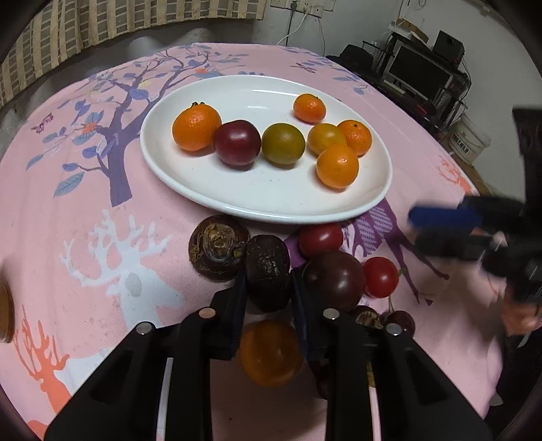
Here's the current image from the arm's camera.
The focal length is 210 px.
* **Euclidean distance the pink worktop seen at 101,210 to point 252,90:** 242 mm
* **deeper object, point 246,282 vs the pink worktop seen at 101,210:** the pink worktop seen at 101,210
* **point-to-point distance point 196,157–point 246,282:** 123 mm
* **sensor-to-point 196,157 distance:** 173 mm
